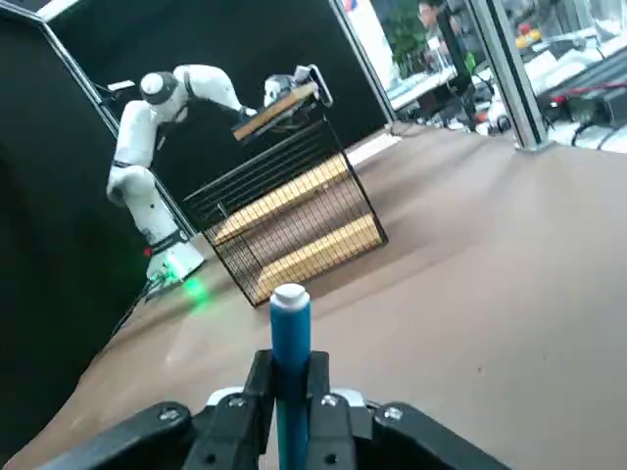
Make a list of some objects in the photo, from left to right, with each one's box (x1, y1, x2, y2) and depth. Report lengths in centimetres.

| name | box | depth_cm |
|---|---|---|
| wooden block | [215, 156, 348, 244] | 68.1 |
| wooden block | [256, 214, 382, 300] | 77.0 |

